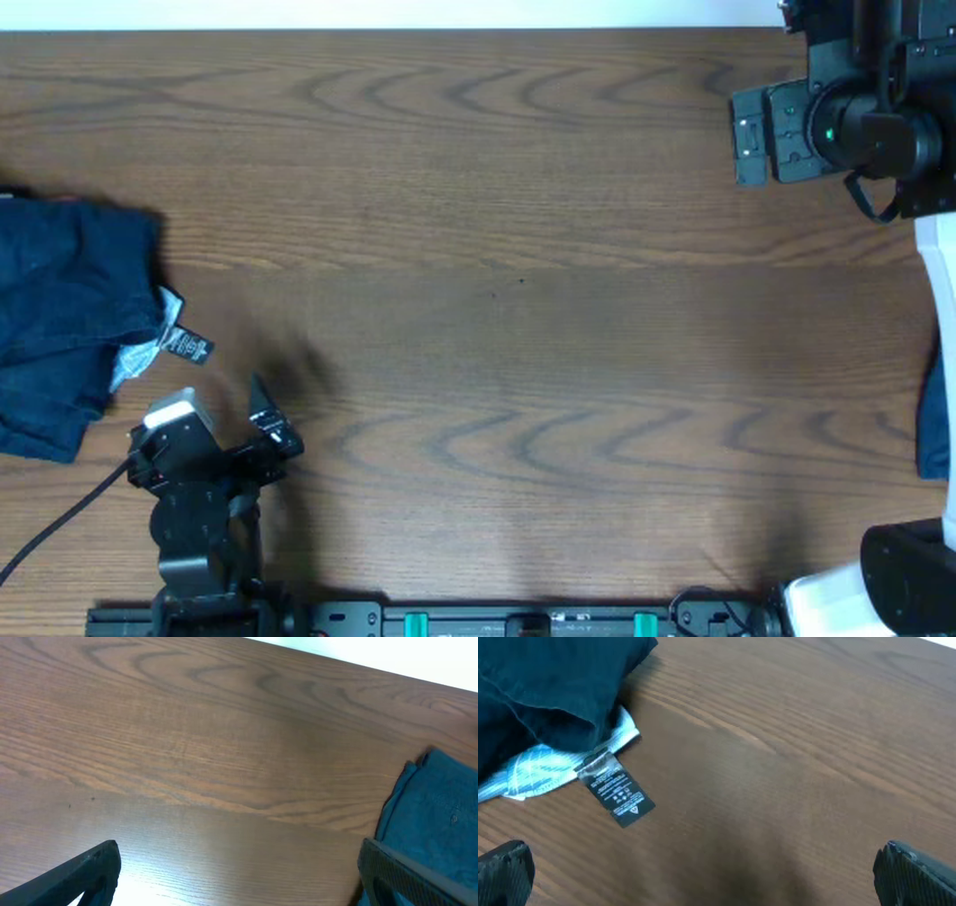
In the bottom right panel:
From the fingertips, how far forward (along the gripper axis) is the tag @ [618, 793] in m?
about 0.149 m

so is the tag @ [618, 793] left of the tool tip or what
yes

